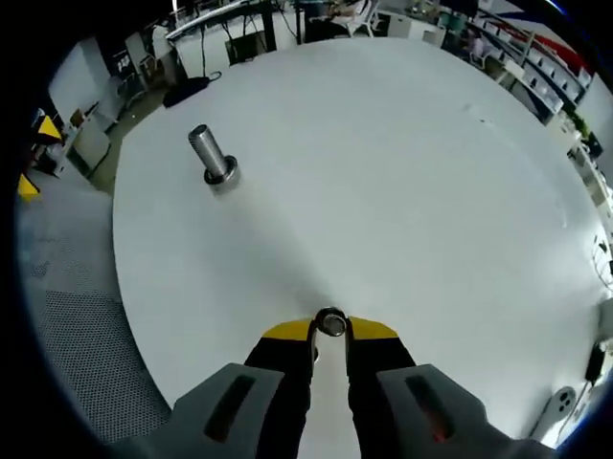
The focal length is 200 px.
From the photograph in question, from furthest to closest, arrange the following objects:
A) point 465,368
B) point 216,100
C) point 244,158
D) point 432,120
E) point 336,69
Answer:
point 336,69 > point 216,100 > point 432,120 > point 244,158 > point 465,368

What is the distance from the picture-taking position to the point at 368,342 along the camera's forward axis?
0.076 metres

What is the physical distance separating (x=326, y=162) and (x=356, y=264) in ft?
0.330

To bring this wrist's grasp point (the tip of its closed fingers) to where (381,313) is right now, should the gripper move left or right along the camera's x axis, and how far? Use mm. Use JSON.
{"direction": "right", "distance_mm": 31}

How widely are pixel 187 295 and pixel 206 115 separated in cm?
25.6

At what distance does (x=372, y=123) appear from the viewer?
0.213 metres

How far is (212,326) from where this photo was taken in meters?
0.126

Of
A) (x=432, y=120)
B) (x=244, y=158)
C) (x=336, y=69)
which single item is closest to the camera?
(x=244, y=158)

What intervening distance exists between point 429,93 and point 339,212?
307 millimetres

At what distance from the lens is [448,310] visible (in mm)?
130

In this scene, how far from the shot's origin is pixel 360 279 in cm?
14.2

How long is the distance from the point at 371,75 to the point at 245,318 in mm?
399

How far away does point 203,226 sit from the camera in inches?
6.28

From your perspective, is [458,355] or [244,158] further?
[244,158]

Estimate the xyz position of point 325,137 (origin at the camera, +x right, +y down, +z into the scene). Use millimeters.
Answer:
(3, -99, 201)

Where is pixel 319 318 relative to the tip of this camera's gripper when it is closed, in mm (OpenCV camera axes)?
(-13, 0, -10)

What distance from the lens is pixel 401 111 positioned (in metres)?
0.228

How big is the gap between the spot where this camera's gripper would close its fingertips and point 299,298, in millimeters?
30

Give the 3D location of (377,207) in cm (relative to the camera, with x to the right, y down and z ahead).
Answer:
(4.6, -1.8, 16.6)

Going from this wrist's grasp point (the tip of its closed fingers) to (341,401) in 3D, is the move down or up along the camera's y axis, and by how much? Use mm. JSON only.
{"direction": "down", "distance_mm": 67}

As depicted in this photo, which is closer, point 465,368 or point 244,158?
point 465,368

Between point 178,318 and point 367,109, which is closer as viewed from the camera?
point 178,318

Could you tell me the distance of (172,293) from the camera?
134 millimetres

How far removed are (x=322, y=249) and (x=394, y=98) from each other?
0.834ft

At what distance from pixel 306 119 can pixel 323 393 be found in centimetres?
27.0

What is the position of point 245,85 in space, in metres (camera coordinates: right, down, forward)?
(-0.133, -0.249, 0.266)

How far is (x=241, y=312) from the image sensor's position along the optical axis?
132mm
